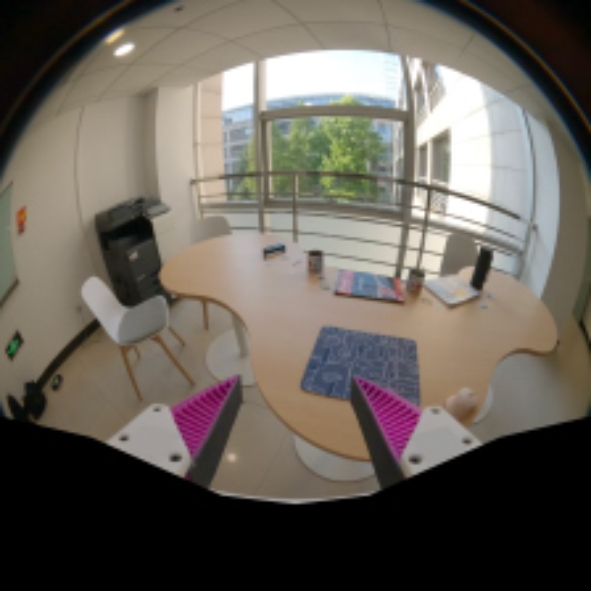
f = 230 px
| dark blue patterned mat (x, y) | <344, 360> |
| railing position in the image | <357, 196> |
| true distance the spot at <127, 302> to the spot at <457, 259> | 300 centimeters |
